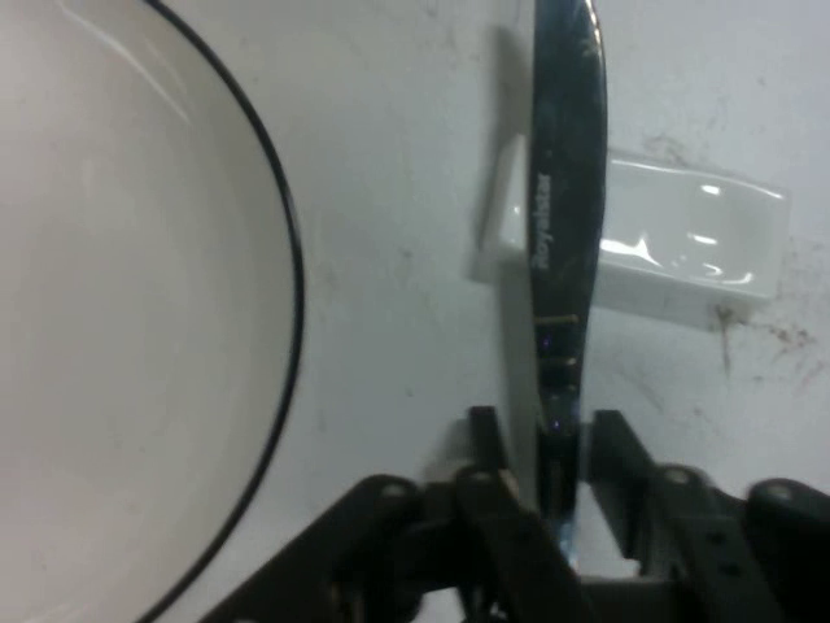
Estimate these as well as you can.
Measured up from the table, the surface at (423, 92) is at 0.0 in.
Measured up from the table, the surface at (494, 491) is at 2.6 in.
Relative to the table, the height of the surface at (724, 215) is 0.6 in.
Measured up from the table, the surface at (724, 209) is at 0.6 in.
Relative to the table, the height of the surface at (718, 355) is 0.0 in.
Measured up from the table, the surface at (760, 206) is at 0.6 in.
